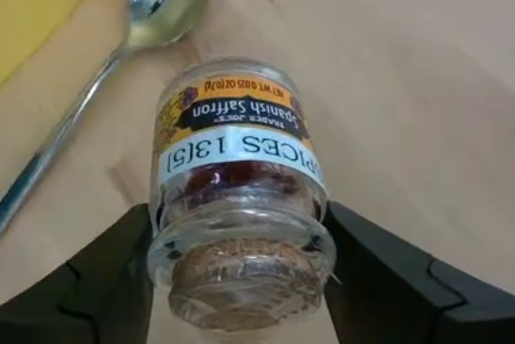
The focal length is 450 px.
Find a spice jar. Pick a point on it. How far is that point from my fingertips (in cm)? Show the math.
Where the fingertips would meet: at (245, 229), depth ≈ 10.9 cm
Spice jar: at (238, 189), depth ≈ 8.7 cm
Ahead = object depth − fingertip depth = 8.7 − 10.9 = -2.2 cm
Right of the fingertips ≈ -0.3 cm
Down from the fingertips ≈ -1.1 cm
Total distance = √(ahead² + right² + down²) = √((-2.2)² + (-0.3)² + (-1.1)²) = 2.5 cm
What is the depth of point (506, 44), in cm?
15.0
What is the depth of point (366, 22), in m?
0.167
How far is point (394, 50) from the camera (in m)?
0.162
